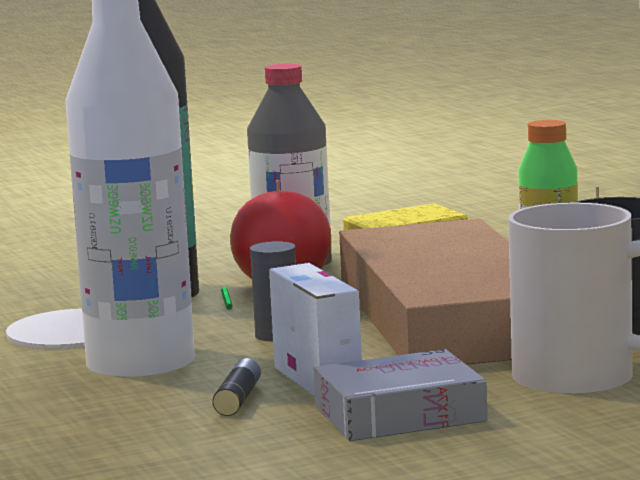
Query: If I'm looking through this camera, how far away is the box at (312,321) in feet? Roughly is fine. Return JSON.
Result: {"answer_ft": 4}
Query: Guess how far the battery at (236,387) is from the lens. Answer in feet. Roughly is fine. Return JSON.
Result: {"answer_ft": 4}
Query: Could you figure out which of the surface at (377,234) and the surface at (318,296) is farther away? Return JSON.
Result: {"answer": "surface at (377,234)"}
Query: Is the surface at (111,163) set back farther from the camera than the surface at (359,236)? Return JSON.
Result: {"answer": false}
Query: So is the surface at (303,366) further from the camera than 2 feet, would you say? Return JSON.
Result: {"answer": true}
